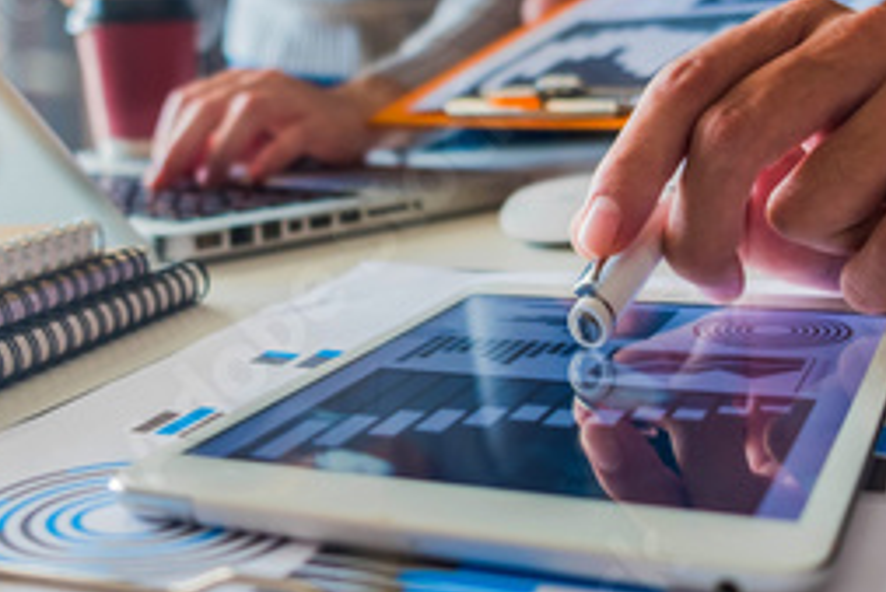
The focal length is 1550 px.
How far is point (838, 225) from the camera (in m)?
0.48
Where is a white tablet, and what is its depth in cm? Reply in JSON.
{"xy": [569, 446], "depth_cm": 37.8}
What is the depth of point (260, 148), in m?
0.77
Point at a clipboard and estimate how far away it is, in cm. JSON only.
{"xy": [681, 26], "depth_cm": 72.0}
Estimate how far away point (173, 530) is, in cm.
36.0
